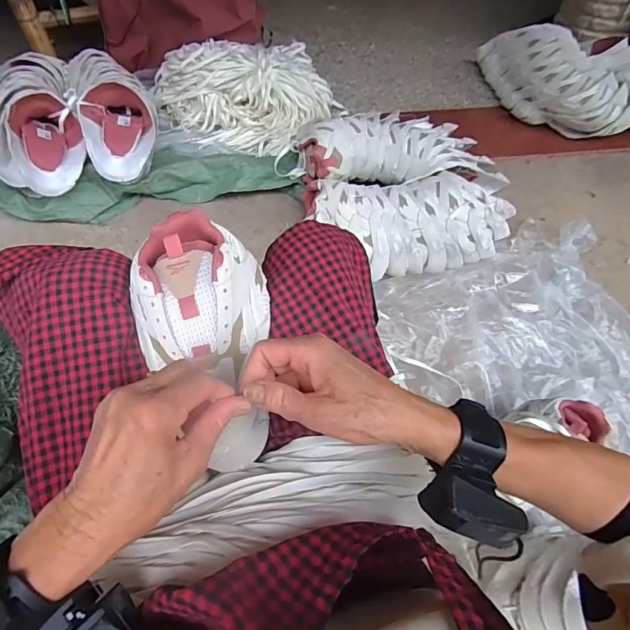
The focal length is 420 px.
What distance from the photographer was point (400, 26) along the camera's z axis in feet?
4.719

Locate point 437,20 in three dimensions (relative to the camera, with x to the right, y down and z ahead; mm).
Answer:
(421, -1048, 1574)

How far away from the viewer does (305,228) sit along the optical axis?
0.460m

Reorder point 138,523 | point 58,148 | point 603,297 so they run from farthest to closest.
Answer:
point 603,297, point 58,148, point 138,523

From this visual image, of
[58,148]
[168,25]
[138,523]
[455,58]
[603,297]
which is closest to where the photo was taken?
[138,523]

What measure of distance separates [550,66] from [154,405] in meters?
1.275

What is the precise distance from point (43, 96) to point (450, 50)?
1172 mm

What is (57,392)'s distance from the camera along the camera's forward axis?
345mm

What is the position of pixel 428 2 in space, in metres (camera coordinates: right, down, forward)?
(0.398, -1.141, 1.608)

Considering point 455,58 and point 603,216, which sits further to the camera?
point 455,58

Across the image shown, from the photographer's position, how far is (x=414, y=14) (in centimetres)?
154.8

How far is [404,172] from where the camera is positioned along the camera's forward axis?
950 millimetres

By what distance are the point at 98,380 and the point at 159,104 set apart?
94.6 centimetres

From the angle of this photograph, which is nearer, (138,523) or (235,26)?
(138,523)

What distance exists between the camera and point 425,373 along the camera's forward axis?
83.4 centimetres

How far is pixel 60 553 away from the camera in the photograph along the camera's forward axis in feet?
0.702

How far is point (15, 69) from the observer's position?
88.7 centimetres

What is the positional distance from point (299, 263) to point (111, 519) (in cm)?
28.9

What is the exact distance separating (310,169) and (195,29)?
1.745 ft

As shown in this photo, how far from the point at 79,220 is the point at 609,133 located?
127.9cm

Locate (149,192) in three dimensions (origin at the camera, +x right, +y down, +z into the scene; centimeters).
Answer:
(-37.4, -27.4, 90.6)

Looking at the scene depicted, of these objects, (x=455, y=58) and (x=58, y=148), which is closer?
(x=58, y=148)

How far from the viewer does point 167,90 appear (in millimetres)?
1031
